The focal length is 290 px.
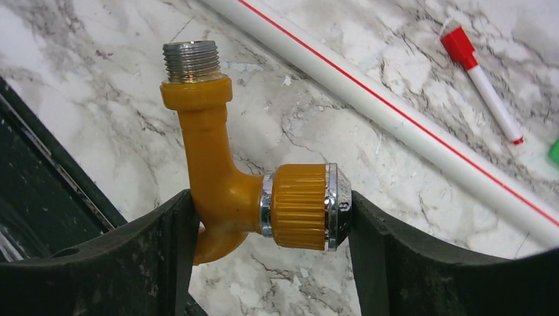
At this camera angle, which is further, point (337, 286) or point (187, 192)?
point (337, 286)

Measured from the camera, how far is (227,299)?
0.240m

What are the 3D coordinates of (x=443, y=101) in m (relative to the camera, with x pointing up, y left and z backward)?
(0.046, -0.134, -0.235)

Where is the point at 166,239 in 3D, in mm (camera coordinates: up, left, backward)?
(-28, 39, -101)

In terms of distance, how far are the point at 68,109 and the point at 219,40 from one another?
0.138 metres

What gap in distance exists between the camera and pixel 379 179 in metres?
0.237

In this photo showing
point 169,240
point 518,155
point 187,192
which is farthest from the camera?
point 518,155

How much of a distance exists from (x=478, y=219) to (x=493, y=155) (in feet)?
0.175

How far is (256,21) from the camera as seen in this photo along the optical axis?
0.709 ft

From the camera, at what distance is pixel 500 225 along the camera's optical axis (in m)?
0.234

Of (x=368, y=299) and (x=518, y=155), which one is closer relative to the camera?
(x=368, y=299)

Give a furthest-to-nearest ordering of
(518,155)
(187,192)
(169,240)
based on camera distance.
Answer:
(518,155), (187,192), (169,240)

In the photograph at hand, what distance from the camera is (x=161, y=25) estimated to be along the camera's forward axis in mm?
240

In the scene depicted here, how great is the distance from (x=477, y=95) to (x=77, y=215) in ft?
1.128

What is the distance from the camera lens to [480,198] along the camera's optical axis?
232 millimetres

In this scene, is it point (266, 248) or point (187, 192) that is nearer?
point (187, 192)

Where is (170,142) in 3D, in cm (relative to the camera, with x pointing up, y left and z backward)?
(1.2, 8.9, -24.1)

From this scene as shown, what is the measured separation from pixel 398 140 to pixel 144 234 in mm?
206

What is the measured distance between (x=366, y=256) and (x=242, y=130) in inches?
6.17

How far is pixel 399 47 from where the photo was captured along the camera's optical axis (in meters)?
0.236

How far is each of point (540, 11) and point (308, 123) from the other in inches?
8.25

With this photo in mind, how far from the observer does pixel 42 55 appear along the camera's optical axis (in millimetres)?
243

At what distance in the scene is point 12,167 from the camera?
9.56 inches
